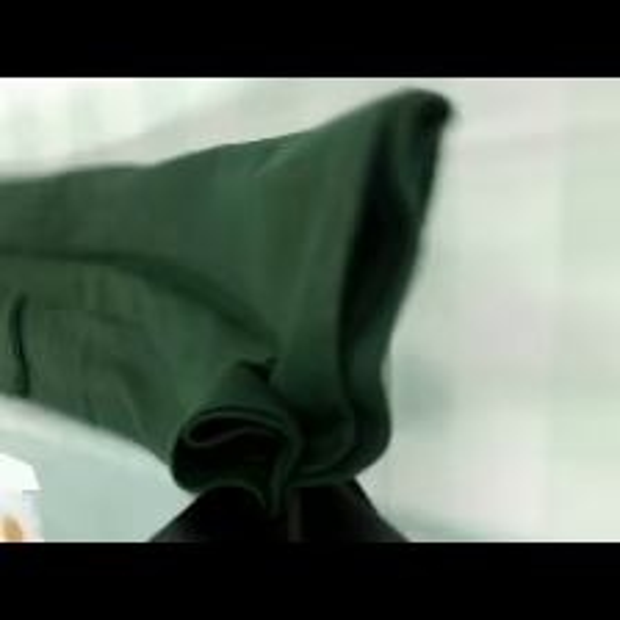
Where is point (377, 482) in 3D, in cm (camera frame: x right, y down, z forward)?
(5.4, 6.9, 31.4)

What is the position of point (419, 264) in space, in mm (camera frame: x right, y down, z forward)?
(65, -35, 275)

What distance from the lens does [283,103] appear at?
30.4 cm

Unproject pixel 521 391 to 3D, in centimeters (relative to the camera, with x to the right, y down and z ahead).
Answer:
(10.2, 1.9, 25.7)

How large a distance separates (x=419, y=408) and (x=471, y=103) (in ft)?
0.428

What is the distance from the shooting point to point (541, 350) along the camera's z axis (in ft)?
0.815

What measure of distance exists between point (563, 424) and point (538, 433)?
11mm

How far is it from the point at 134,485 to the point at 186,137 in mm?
252

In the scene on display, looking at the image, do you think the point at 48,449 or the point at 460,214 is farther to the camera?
the point at 48,449

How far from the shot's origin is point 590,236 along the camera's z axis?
226 millimetres

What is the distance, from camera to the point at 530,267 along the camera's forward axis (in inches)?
9.58

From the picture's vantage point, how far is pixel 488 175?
9.64 inches

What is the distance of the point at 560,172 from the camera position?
227mm

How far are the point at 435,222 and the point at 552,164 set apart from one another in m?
0.050

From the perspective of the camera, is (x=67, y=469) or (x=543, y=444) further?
(x=67, y=469)

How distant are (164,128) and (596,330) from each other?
25.4 cm

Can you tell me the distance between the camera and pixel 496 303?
255 mm

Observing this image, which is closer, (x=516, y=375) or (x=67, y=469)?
(x=516, y=375)

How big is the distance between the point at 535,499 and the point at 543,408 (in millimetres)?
41

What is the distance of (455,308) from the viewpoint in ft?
0.880

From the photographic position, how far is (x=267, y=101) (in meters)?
0.311
